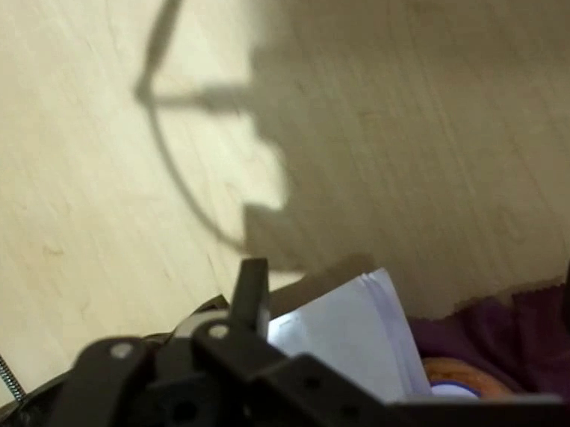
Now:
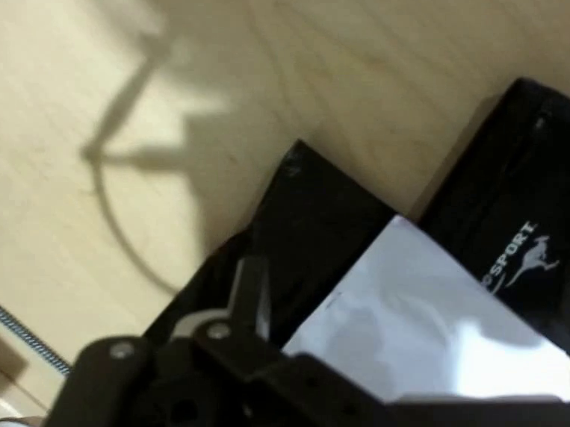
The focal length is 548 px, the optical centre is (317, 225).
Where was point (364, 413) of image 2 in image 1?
on the gripper
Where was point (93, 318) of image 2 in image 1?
[31, 341]
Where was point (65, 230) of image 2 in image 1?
[26, 271]
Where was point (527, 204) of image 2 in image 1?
hidden
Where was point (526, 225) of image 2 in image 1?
hidden
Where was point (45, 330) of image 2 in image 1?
out of view
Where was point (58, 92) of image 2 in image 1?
[45, 175]
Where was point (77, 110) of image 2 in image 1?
[56, 193]
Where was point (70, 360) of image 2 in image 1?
[6, 363]
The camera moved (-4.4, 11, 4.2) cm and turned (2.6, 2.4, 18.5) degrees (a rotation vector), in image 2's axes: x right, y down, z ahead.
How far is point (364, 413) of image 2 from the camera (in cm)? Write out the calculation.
In image 1: it moves with the camera, so can't triangulate
Depth: about 8.5 cm
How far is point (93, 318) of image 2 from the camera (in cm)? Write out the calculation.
In image 1: (31, 341)
Lens distortion: small
Without the rotation = (31, 341) rotated by (-2.6, -2.4, -18.5) degrees = (55, 462)
Disparity in y = 462 - 318 = 144 px
Pixels from centre = 462 - 225 = 237 px
Depth = (focal length * move down - pixels from centre * move ahead) / disparity = (548 * 11 - 237 * 4.2) / 144 = (6028 - 995.4) / 144 = 5032.6 / 144 = 34.9 cm
